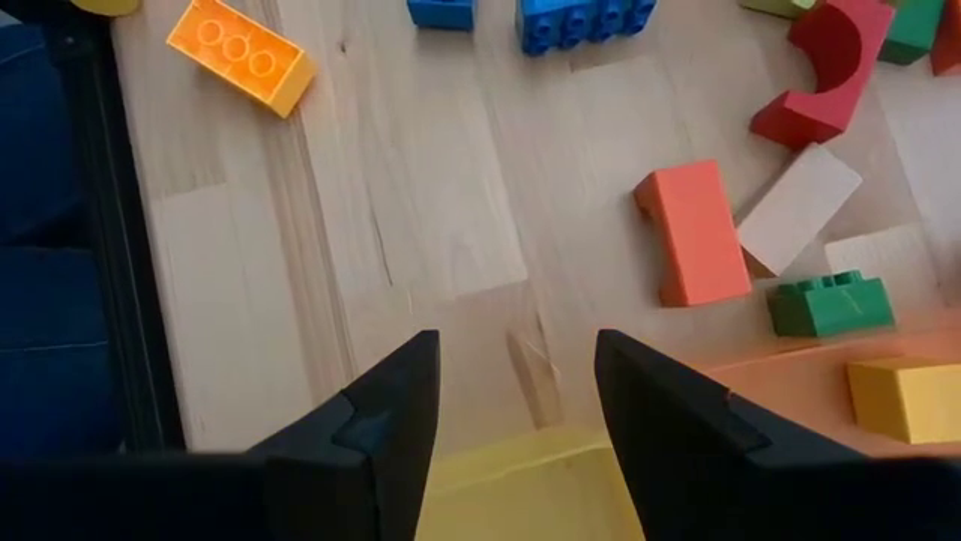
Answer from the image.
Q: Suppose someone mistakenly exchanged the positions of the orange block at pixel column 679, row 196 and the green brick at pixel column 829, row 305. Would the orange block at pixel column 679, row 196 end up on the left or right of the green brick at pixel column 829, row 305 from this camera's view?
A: right
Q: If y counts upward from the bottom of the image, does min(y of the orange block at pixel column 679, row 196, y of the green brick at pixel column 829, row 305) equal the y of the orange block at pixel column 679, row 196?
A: no
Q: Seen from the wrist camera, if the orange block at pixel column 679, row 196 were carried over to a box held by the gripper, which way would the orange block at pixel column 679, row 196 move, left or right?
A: left
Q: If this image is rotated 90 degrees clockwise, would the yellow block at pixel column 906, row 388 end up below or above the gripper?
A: below
